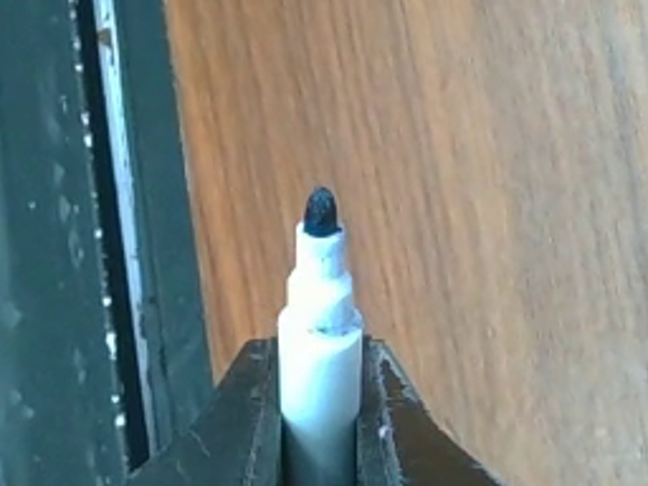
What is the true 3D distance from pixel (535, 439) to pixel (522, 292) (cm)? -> It's about 3.7 centimeters.
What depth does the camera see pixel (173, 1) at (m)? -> That's 0.318 meters.
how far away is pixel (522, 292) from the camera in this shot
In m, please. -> Roughly 0.250 meters.
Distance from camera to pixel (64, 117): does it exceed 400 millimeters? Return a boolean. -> False
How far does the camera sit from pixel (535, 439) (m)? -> That's 0.247 meters.
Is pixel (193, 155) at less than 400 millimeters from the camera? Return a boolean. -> True
